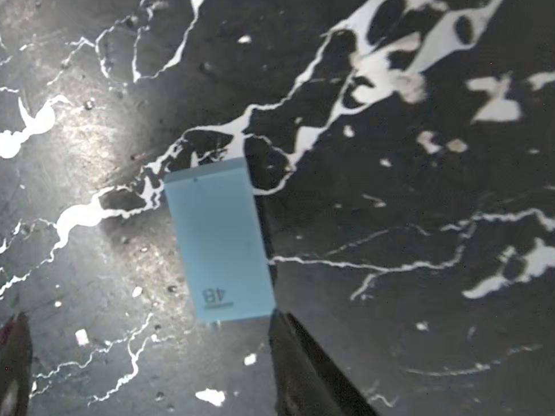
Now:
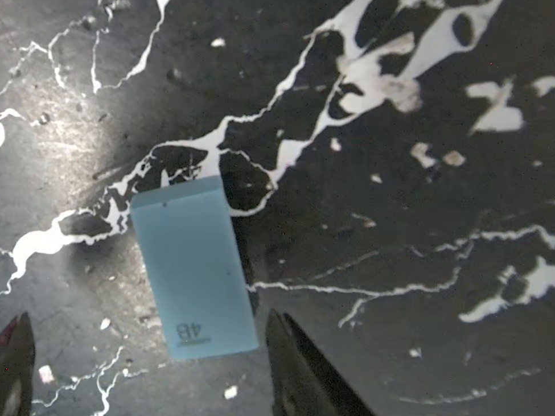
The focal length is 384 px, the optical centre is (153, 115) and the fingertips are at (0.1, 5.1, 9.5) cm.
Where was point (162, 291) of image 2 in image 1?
[190, 262]
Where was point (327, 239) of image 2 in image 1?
[341, 217]
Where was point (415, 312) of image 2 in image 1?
[421, 287]
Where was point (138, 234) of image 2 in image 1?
[169, 209]
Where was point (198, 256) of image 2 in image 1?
[223, 231]
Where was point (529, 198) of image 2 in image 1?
[527, 183]
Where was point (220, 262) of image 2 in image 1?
[243, 236]
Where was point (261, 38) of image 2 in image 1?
[283, 36]
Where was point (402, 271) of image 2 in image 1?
[409, 248]
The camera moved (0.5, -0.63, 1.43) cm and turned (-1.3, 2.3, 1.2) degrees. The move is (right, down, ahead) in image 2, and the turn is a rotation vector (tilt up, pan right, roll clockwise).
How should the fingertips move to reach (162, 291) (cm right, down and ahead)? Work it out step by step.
Match in image 1: (190, 262)
Lens distortion: small
Corrected for the turn = (190, 262) rotated by (1.3, -2.3, -1.2) degrees = (177, 251)
Disparity in y = 251 - 291 = -40 px
Pixels from centre = 251 - 115 = 136 px
Depth = (focal length * move down - pixels from centre * move ahead) / disparity = (384 * (-0.63) - 136 * 1.43) / (-40) = (-241.92 - 194.48) / (-40) = -436.4 / (-40) = 10.9 cm
Right of the camera ~ 0.3 cm
Down from the camera ~ 4.7 cm
From the fingertips = (right, down, depth) - fingertips = (0.3, 4.7, 10.9) - (0.1, 5.1, 9.5) = (0.2, -0.4, 1.4) cm
Between the fingers? maybe
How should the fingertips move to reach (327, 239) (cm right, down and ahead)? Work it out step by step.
Match in image 1: (341, 217)
Lens distortion: small
Corrected for the turn = (341, 217) rotated by (1.3, -2.3, -1.2) degrees = (323, 202)
Disparity in y = 202 - 239 = -37 px
Pixels from centre = 202 - 115 = 87 px
Depth = (focal length * move down - pixels from centre * move ahead) / disparity = (384 * (-0.63) - 87 * 1.43) / (-37) = (-241.92 - 124.41) / (-37) = -366.33 / (-37) = 9.9 cm
Right of the camera ~ 4.5 cm
Down from the camera ~ 3.0 cm
From the fingertips = (right, down, depth) - fingertips = (4.5, 3.0, 9.9) - (0.1, 5.1, 9.5) = (4.4, -2.1, 0.4) cm
Between the fingers? maybe
